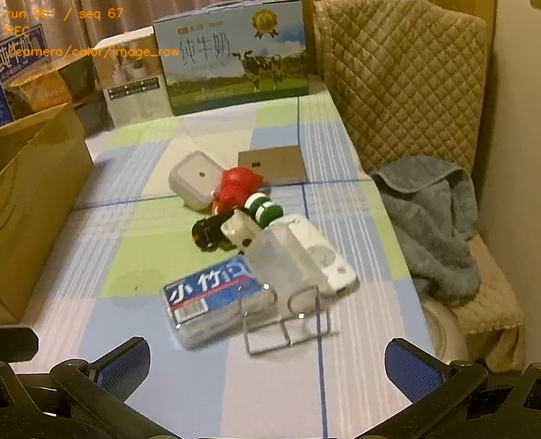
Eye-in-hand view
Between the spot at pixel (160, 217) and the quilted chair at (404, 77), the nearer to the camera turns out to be the spot at pixel (160, 217).
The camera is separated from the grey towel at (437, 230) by 71 centimeters.
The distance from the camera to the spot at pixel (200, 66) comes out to 64 centimeters.
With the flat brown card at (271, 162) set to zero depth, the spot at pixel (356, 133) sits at 32 centimeters.
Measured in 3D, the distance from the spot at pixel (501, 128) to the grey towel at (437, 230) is 37 centimeters.
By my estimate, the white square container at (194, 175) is 43 centimeters from the camera.
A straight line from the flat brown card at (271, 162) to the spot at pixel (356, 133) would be 40 centimeters long.
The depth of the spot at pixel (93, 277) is 36 centimeters.
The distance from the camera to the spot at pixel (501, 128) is 78 centimeters.
